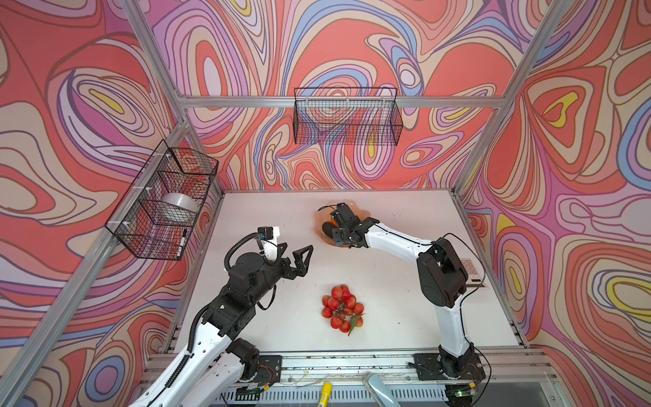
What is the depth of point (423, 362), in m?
0.754
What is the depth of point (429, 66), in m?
0.865
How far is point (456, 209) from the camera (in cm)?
118.3
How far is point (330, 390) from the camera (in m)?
0.707
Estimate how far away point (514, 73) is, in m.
0.866
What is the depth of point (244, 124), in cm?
101.3
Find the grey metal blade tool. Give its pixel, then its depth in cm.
(373, 381), 68.3 cm
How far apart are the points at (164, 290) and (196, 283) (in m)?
0.102
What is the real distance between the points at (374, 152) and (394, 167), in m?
0.134
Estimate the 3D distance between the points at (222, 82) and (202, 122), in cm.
19.2
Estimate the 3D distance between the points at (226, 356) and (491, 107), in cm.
120.2
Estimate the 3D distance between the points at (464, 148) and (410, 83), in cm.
41.5
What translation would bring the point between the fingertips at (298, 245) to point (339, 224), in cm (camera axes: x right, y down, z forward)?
12.0, -5.8, 6.7
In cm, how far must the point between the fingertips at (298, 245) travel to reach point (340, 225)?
15.1
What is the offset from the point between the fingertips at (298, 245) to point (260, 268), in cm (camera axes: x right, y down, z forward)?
-5.8, 2.6, -18.9
